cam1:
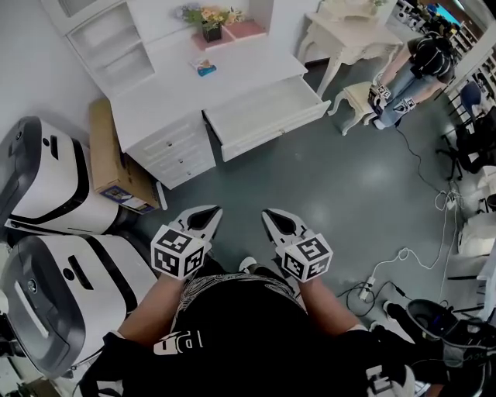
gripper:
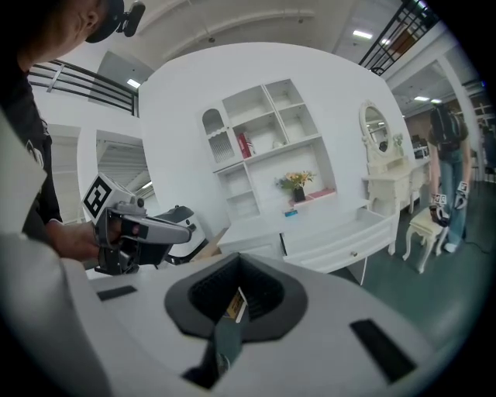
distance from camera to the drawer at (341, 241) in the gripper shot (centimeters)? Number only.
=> 37.3
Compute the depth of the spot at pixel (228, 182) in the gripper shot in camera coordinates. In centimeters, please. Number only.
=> 126.5
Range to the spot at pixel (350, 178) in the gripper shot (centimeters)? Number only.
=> 101.6
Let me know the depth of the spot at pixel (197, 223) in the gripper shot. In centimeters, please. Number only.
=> 116.2
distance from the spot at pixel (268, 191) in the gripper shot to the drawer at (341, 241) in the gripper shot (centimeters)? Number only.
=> 88.6
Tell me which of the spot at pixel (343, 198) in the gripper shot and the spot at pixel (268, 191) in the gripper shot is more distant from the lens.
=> spot at pixel (268, 191) in the gripper shot
